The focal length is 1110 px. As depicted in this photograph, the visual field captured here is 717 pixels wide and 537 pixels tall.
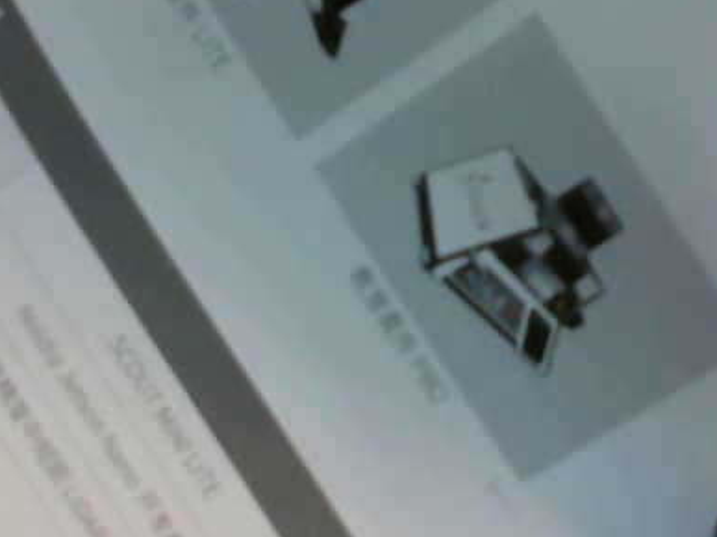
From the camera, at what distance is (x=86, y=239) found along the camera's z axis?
13.0cm

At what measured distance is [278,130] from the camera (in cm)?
12.7

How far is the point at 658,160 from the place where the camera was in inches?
4.73

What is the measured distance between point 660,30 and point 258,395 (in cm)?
5.9

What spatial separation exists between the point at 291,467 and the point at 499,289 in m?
0.031

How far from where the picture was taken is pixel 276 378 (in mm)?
126

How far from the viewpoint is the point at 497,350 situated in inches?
4.80

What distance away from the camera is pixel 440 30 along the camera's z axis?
12.4 centimetres

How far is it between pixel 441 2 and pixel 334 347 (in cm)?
4.0

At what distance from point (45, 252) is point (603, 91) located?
0.217 feet

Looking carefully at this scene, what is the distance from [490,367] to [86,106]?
0.056 meters

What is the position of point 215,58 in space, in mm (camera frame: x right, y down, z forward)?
(-16, -24, 129)

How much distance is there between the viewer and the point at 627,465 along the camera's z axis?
0.392 feet

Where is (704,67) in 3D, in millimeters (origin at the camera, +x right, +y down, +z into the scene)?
(37, -21, 120)

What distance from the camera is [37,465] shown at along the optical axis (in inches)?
5.12

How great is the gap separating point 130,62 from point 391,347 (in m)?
0.045

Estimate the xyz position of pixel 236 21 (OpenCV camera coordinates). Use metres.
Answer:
(-0.014, -0.028, 0.128)

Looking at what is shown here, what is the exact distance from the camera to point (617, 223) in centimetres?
12.0
